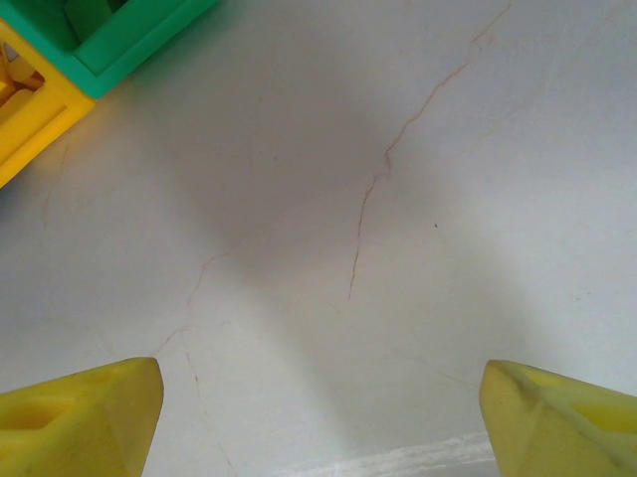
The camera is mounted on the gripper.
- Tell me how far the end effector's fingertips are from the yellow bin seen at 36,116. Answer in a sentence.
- The gap between the jaw tips and the yellow bin seen at 36,116 is about 11 inches.
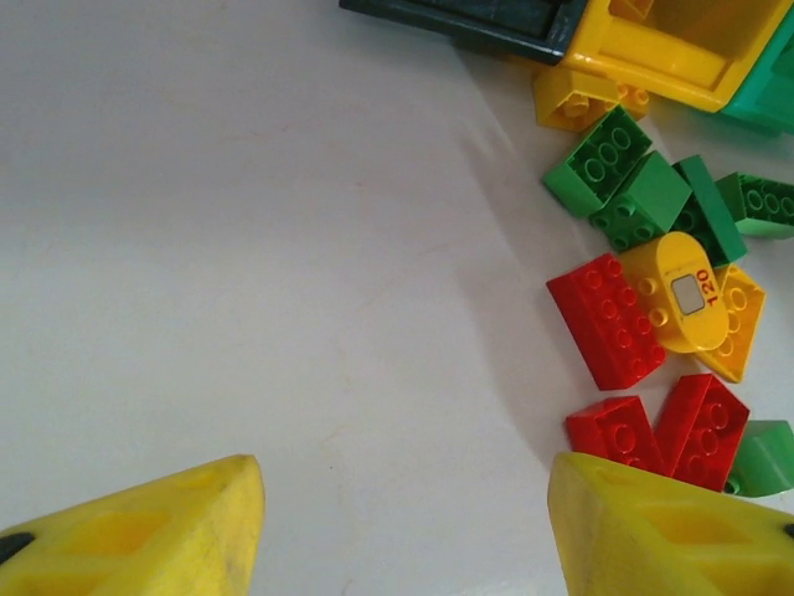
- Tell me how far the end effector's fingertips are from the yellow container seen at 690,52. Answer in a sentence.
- The gap between the jaw tips and the yellow container seen at 690,52 is about 12 inches.
